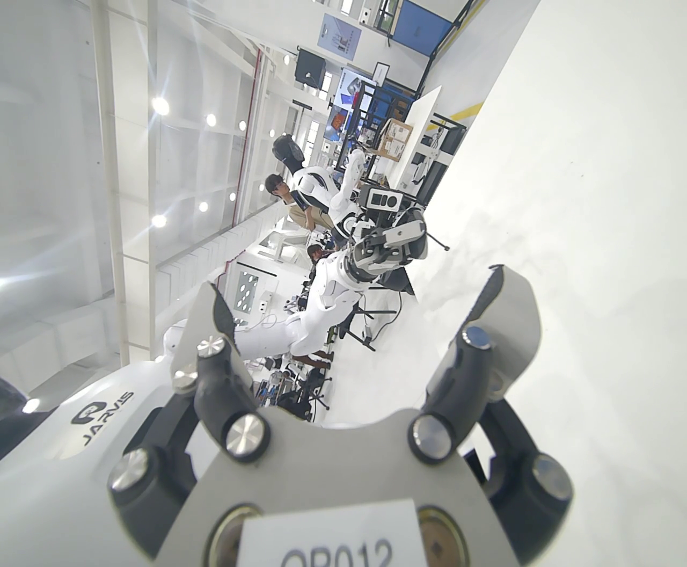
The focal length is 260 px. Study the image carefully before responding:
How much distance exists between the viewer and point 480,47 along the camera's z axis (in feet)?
7.767

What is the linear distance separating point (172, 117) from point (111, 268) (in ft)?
8.127

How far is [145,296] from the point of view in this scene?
3957 millimetres

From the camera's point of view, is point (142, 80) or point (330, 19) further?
point (330, 19)

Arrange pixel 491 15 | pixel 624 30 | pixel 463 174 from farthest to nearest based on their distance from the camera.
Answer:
pixel 491 15 → pixel 463 174 → pixel 624 30

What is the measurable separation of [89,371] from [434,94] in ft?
20.757

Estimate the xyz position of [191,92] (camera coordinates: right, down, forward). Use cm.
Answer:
(-237.6, -267.0, 362.2)

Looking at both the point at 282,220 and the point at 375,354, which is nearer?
the point at 375,354

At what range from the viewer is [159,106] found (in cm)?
319.9

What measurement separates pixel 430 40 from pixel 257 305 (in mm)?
5805

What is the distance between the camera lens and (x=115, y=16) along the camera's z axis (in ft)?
8.023

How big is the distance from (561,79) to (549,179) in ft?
0.502

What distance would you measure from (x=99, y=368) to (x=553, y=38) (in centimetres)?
655.7

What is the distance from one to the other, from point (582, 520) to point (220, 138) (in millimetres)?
5596

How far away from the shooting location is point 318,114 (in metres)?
5.323

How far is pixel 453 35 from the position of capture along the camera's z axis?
3.433 meters

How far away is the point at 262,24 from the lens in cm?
381.5

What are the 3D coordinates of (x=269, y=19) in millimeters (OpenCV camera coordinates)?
(-1243, -3922, 3788)

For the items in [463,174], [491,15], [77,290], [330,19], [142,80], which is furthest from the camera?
[330,19]

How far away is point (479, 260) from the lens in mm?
355

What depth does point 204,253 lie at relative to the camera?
492.7 cm

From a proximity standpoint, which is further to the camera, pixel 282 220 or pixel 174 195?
pixel 282 220

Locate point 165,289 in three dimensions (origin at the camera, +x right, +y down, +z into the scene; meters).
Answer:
(-3.413, 0.389, 4.444)
